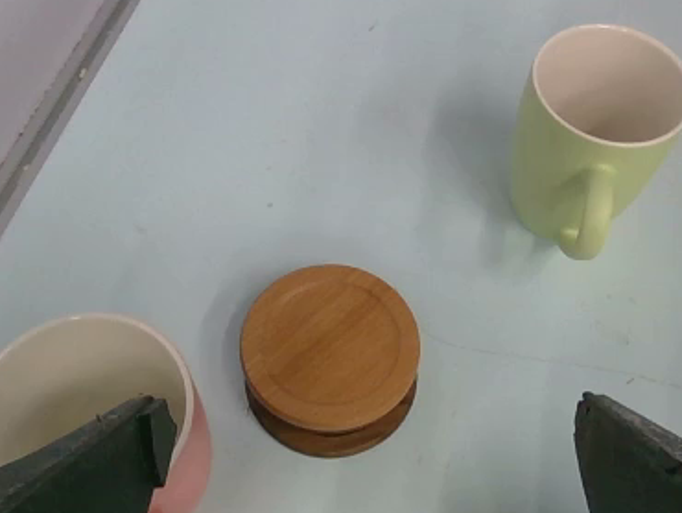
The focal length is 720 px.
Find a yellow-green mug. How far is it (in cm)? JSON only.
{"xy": [609, 100], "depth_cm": 39.5}
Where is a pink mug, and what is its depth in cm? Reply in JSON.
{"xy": [80, 364], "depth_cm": 29.5}
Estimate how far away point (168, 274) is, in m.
0.41
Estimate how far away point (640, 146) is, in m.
0.33
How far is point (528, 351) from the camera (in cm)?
39.6
